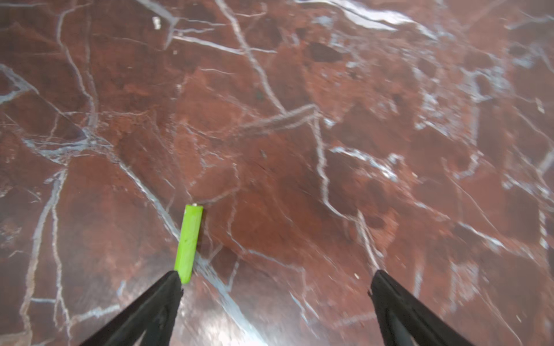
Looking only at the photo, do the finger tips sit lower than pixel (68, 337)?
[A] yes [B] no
[B]

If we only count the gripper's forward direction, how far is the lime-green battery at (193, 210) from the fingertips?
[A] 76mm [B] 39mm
[B]

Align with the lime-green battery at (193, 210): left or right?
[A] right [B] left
[B]

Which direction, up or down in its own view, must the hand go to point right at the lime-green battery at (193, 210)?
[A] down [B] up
[B]

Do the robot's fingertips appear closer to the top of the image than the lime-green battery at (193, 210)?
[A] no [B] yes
[A]

